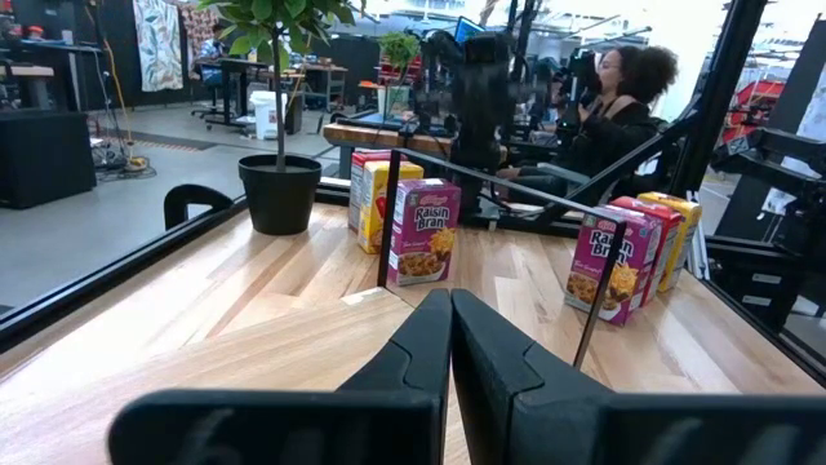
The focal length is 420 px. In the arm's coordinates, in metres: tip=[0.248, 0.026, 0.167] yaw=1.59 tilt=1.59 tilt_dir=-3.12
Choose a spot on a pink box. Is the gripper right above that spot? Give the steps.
Pink box: pixel (426, 213)
Going straight down, the gripper lands: below the picture
Gap right in the picture ≈ 0.008 m
Gap up in the picture ≈ 0.384 m
Picture right, in the arm's axes = (cos(yaw), sin(yaw)) = (cos(1.59), sin(1.59)) = (-0.019, 1.000)
Picture up, in the arm's axes = (-sin(yaw), cos(yaw)) = (-1.000, -0.019)
Move = gap right × picture right + gap up × picture up = 0.008 × (-0.019, 1.000) + 0.384 × (-1.000, -0.019) = (-0.384, 0.001) m
New position = tip + move = (0.248, 0.026) + (-0.384, 0.001) = (-0.136, 0.027) m
Length of the move = √((-0.384)² + 0.001²) = 0.384 m
Lined up (within 0.02 m)? 0.384 ≥ 0.02, so no
